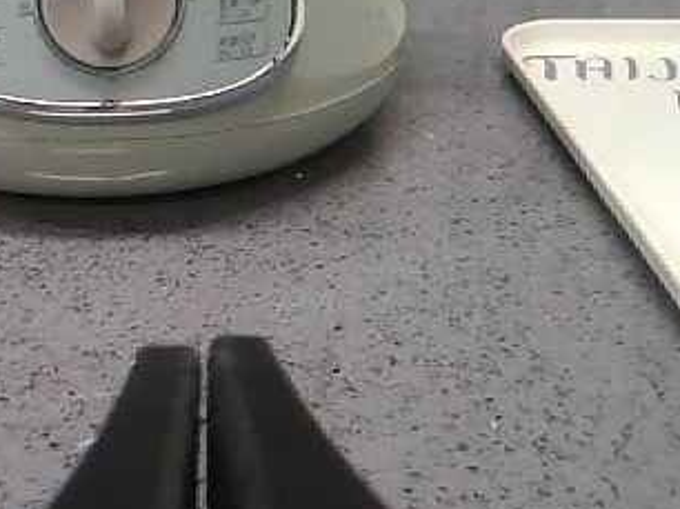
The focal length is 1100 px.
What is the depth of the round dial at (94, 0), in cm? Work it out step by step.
Real size ≈ 3.9 cm
Edge pixels: (41, 0), (176, 0)
Size in the image = 176 - 41 = 135 px
Distance = focal length · real size / size in the image = 1100 · 3.9 / 135 = 31.8 cm
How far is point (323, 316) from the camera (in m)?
0.325
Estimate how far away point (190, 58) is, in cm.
33.0
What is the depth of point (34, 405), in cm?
28.7
